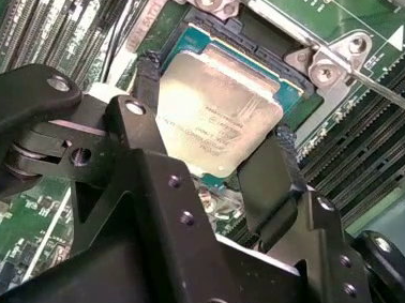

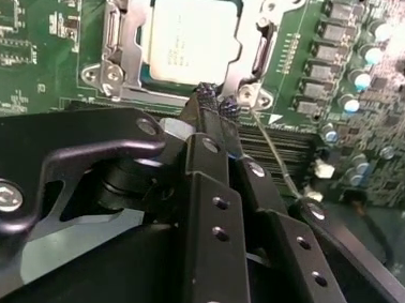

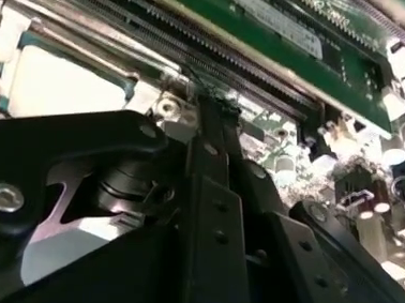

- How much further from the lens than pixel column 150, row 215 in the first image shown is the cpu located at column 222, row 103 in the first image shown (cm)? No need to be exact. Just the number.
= 7
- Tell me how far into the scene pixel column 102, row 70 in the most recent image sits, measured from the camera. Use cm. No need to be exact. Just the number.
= 14
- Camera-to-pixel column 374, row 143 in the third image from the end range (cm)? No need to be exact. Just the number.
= 16
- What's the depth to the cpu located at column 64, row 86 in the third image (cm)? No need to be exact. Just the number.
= 15
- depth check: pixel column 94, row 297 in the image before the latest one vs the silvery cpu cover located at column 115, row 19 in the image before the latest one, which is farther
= silvery cpu cover located at column 115, row 19 in the image before the latest one
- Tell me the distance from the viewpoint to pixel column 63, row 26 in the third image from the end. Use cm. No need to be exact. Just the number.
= 14
